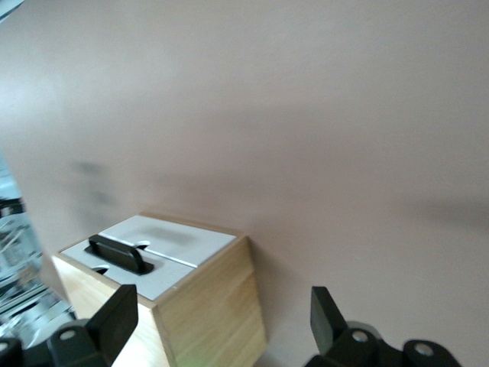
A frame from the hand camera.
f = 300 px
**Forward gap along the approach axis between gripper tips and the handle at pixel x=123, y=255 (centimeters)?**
about 30.2cm

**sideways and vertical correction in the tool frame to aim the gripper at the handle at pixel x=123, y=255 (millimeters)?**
left: 184mm, down: 89mm

